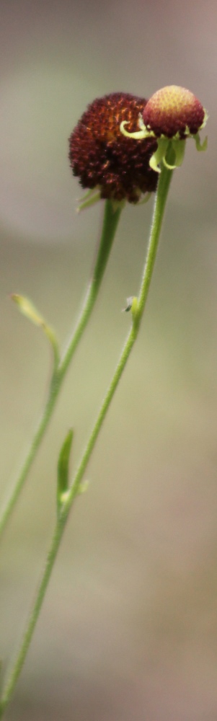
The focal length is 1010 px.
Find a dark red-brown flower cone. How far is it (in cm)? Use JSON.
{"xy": [112, 149], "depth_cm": 11.5}
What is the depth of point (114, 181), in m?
0.12
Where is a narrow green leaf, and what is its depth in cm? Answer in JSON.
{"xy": [63, 469], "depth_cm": 11.5}
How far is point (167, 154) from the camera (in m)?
0.11
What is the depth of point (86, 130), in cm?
11.9
